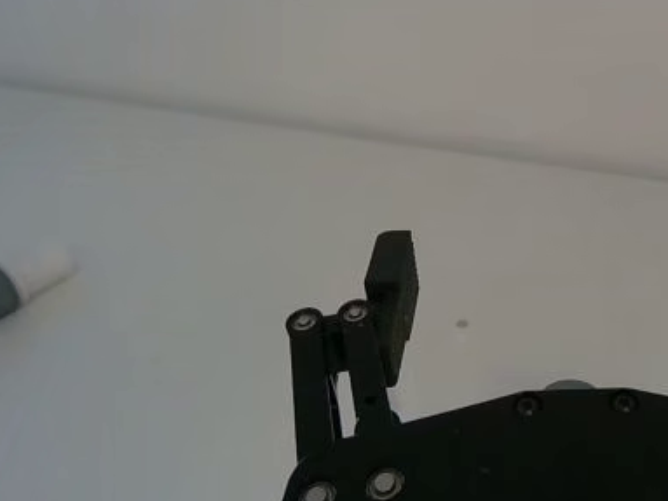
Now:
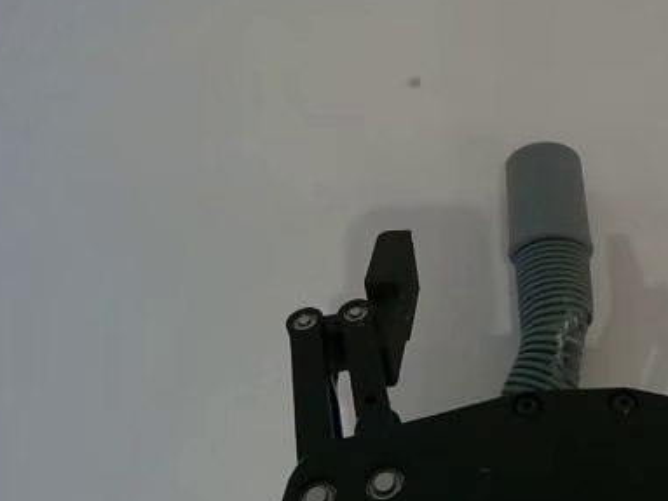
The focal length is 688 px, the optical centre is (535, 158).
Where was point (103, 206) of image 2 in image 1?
[163, 405]
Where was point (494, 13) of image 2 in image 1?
[532, 272]
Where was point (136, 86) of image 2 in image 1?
[215, 303]
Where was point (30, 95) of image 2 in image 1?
[123, 300]
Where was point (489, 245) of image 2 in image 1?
hidden
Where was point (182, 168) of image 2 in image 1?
[239, 378]
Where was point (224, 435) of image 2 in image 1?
out of view
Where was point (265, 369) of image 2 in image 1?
out of view
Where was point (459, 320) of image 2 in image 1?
out of view
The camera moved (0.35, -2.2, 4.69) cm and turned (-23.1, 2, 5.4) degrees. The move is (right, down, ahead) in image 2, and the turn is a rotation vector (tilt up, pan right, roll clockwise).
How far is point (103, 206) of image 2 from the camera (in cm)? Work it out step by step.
Match in image 1: (163, 405)
Lens distortion: small
Corrected for the turn = (163, 405) rotated by (23.1, -2, -5.4) degrees = (169, 153)
Disparity in x = 169 − 103 = 66 px
Pixels from centre = 169 − 535 = -366 px
Depth = (focal length × move right − pixels from centre × move ahead) ÷ disparity = (688 × 0.35 − (-366) × 4.69) ÷ 66 = (240.8 − (-1716.54)) ÷ 66 = 1957.34 ÷ 66 = 29.7 cm
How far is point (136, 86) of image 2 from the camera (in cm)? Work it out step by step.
Match in image 1: (215, 303)
Lens distortion: small
Corrected for the turn = (215, 303) rotated by (23.1, -2, -5.4) degrees = (191, 53)
Disparity in x = 191 − 136 = 55 px
Pixels from centre = 191 − 535 = -344 px
Depth = (focal length × move right − pixels from centre × move ahead) ÷ disparity = (688 × 0.35 − (-344) × 4.69) ÷ 55 = (240.8 − (-1613.36)) ÷ 55 = 1854.16 ÷ 55 = 33.7 cm
